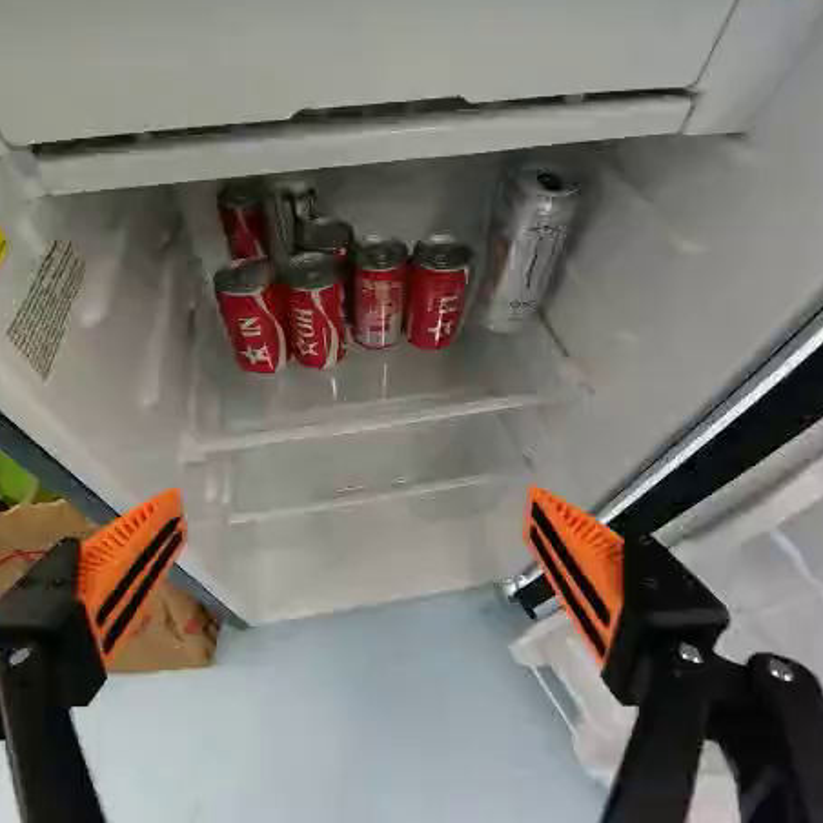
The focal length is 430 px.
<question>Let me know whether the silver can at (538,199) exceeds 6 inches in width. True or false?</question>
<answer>false</answer>
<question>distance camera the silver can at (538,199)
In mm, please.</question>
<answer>about 358 millimetres</answer>
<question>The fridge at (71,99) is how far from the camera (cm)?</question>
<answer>about 17.0 centimetres</answer>
